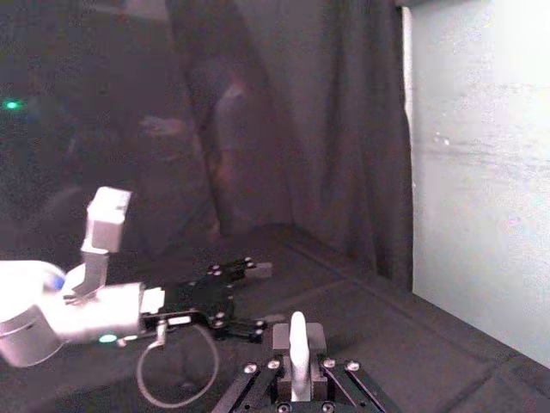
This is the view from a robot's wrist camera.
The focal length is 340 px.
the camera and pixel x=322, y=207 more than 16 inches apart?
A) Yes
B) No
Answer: A
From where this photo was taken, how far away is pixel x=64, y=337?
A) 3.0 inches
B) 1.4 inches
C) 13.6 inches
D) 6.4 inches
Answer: C
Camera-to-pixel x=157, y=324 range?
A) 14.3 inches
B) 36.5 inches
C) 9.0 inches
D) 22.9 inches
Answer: A
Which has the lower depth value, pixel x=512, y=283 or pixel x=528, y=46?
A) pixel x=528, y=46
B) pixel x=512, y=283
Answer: A
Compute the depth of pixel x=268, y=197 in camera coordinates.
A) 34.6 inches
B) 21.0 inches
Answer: A
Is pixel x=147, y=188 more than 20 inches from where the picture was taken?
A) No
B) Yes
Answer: B
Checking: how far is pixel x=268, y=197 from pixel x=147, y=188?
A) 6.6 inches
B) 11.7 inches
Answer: B
